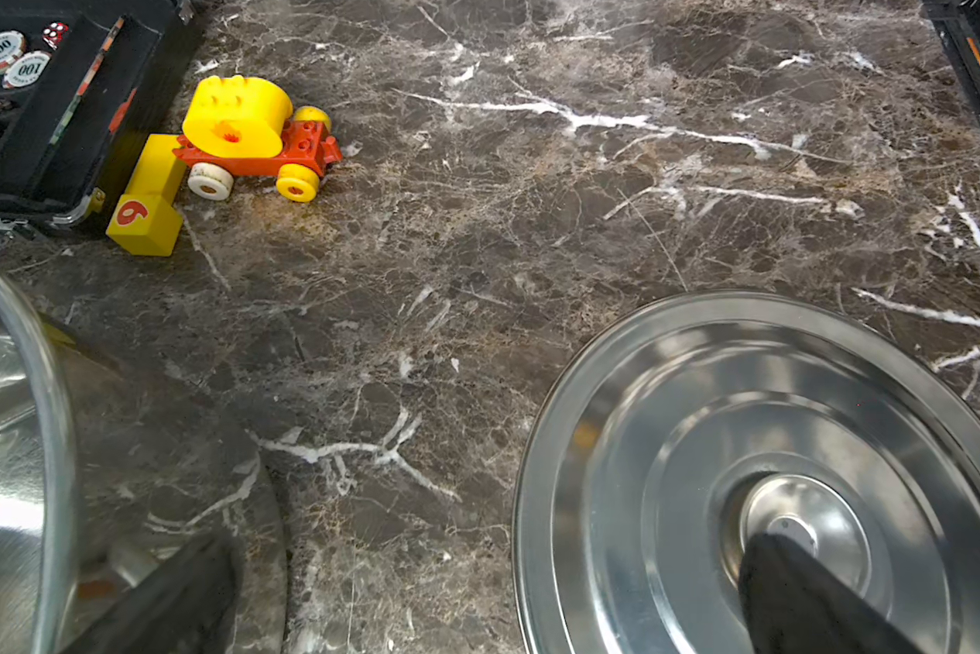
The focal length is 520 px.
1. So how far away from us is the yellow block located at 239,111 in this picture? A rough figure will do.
about 33 cm
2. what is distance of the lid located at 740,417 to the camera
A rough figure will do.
about 28 cm
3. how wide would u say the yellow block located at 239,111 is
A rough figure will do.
about 6 cm
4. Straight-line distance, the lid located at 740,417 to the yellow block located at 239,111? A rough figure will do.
about 34 cm
